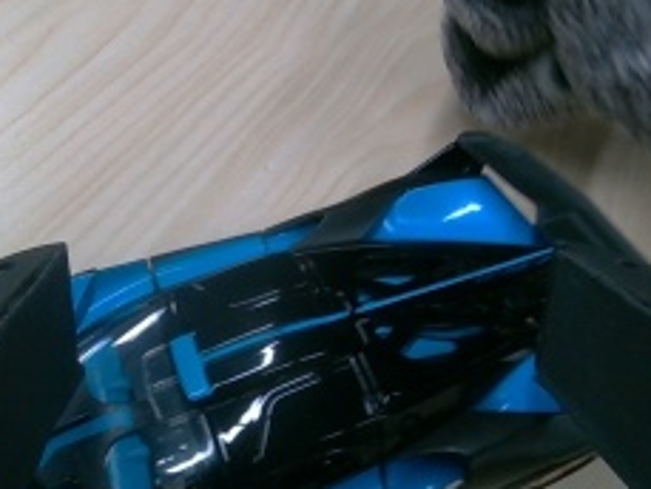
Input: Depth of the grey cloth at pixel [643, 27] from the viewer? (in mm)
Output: 141
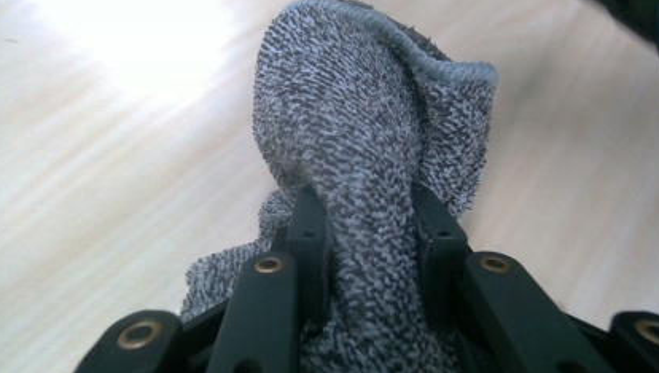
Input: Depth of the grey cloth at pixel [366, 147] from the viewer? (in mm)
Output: 78
